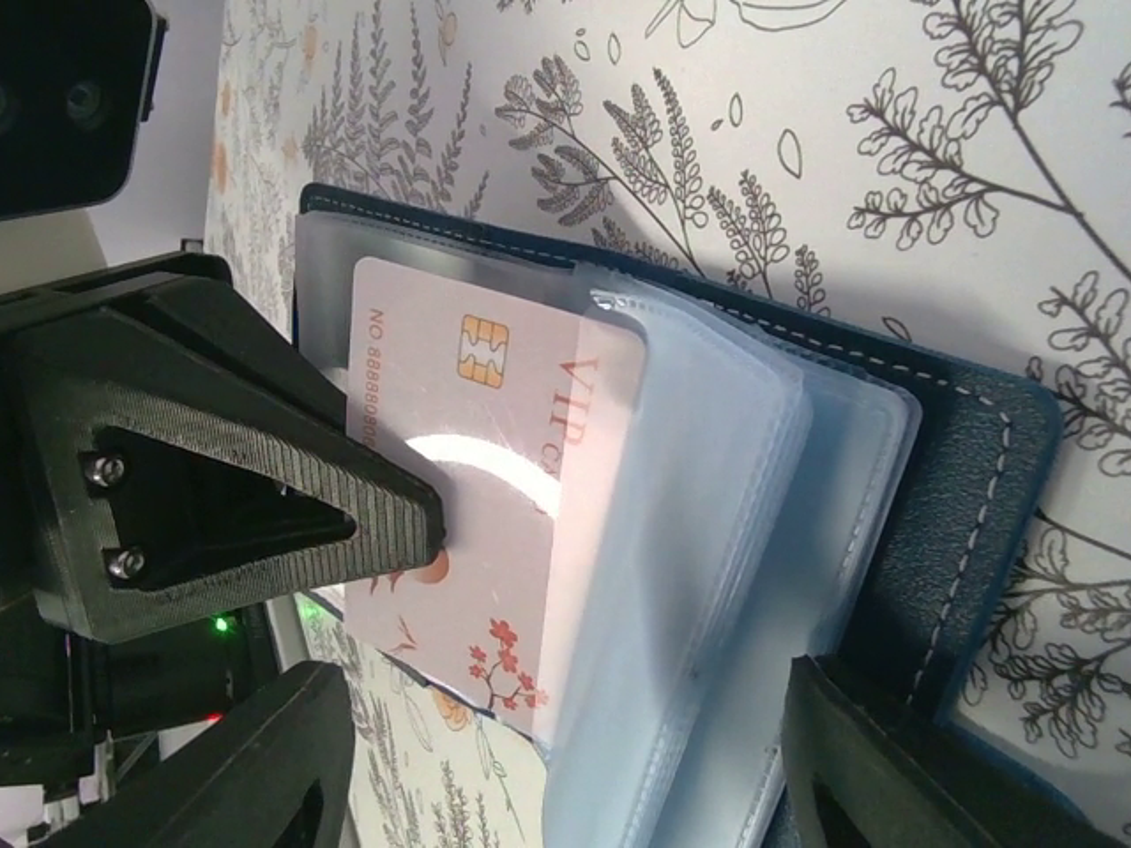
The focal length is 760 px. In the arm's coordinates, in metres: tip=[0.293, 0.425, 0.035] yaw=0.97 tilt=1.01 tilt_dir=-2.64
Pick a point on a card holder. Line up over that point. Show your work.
Card holder: pixel (965, 511)
Going straight down, the gripper lands at: (669, 674)
Offset right in the picture ≈ 0.034 m
Offset up in the picture ≈ 0.025 m
Picture right, in the arm's axes = (cos(yaw), sin(yaw)) = (cos(0.97), sin(0.97)) = (0.565, 0.825)
Picture up, in the arm's axes = (-sin(yaw), cos(yaw)) = (-0.825, 0.565)
Move = offset right × picture right + offset up × picture up = 0.034 × (0.565, 0.825) + 0.025 × (-0.825, 0.565) = (-0.001, 0.042) m
New position = tip + move = (0.293, 0.425) + (-0.001, 0.042) = (0.292, 0.467) m
Distance to move = √((-0.001)² + 0.042²) = 0.042 m
Lined up to begin with (within 0.02 m)? 0.042 ≥ 0.02, so no
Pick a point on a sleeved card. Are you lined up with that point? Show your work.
Sleeved card: pixel (474, 469)
Going straight down, the gripper lands at: (669, 674)
Offset right in the picture ≈ -0.044 m
Offset up in the picture ≈ 0.026 m
Picture right, in the arm's axes = (cos(yaw), sin(yaw)) = (cos(0.97), sin(0.97)) = (0.565, 0.825)
Picture up, in the arm's axes = (-sin(yaw), cos(yaw)) = (-0.825, 0.565)
Move = offset right × picture right + offset up × picture up = -0.044 × (0.565, 0.825) + 0.026 × (-0.825, 0.565) = (-0.046, -0.022) m
New position = tip + move = (0.293, 0.425) + (-0.046, -0.022) = (0.247, 0.403) m
Distance to move = √((-0.046)² + (-0.022)²) = 0.051 m
Lined up (within 0.02 m)? 0.051 ≥ 0.02, so no
